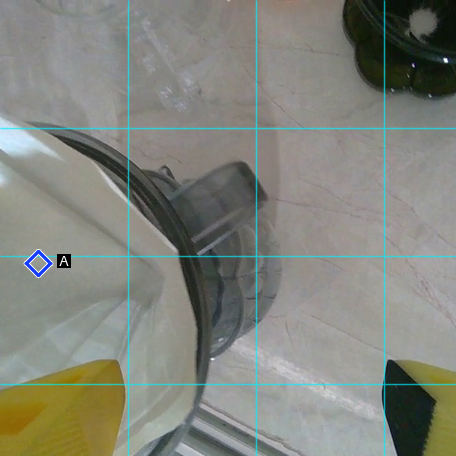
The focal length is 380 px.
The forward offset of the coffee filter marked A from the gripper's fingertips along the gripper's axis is 3.2cm.
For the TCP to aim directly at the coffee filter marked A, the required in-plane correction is 6.5cm to the left and 1.4cm up.
